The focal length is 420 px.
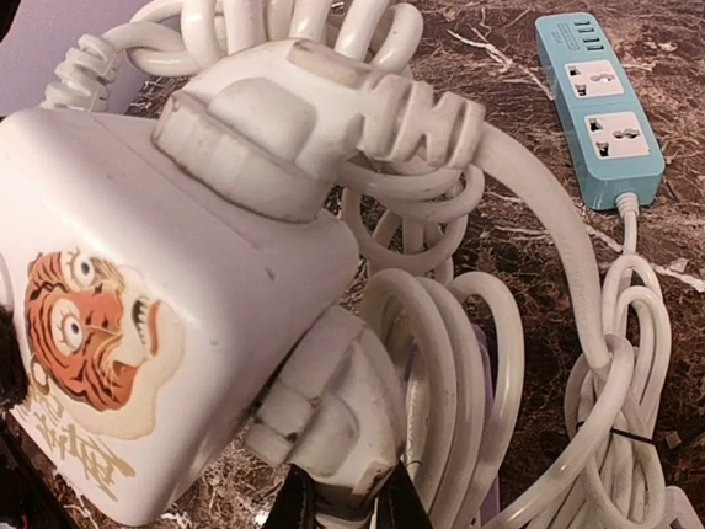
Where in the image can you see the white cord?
(457, 373)

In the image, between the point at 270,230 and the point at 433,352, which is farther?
the point at 433,352

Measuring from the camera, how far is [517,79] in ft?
0.93

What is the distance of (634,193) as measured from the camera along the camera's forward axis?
0.20 meters

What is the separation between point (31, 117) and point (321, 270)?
54 millimetres

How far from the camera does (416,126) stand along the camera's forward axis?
6.1 cm

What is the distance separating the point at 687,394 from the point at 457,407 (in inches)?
6.55

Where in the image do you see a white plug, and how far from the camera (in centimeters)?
(287, 117), 6.0 centimeters

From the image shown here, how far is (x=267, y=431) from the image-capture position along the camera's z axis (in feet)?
0.21

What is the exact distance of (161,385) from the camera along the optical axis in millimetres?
47

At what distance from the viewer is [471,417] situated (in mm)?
98

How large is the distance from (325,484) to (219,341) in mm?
42

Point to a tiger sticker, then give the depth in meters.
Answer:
[94,336], 0.047 meters

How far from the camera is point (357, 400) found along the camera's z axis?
6.9 cm

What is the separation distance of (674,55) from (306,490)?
373 mm

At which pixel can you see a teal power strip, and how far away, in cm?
(598,108), 21.3 cm

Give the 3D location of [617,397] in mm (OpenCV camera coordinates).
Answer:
(76, 38, 100)

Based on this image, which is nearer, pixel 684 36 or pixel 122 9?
pixel 684 36

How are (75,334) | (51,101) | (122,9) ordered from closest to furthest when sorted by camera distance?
(75,334), (51,101), (122,9)

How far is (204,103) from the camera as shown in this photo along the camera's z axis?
61 millimetres

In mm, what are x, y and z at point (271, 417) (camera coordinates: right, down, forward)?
(-13, 24, 62)
